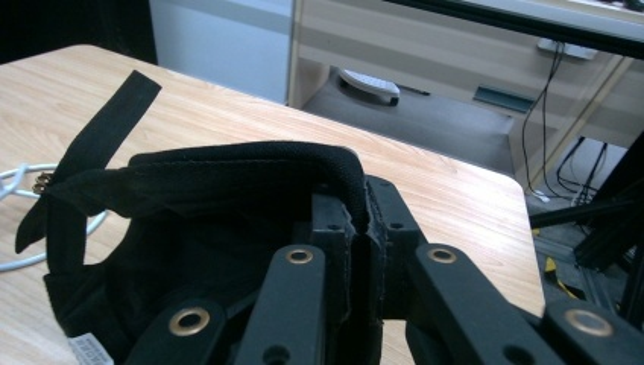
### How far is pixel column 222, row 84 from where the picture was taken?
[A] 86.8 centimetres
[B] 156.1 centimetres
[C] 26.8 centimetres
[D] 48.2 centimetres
[B]

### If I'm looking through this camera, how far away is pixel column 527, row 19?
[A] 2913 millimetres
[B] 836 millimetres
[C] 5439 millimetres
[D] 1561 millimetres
[B]

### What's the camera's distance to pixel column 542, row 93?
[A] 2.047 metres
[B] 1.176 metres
[B]

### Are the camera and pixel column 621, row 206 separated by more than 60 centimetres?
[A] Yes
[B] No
[A]

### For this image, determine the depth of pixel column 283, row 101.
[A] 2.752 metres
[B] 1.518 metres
[B]

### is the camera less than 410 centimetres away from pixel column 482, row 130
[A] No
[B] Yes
[B]

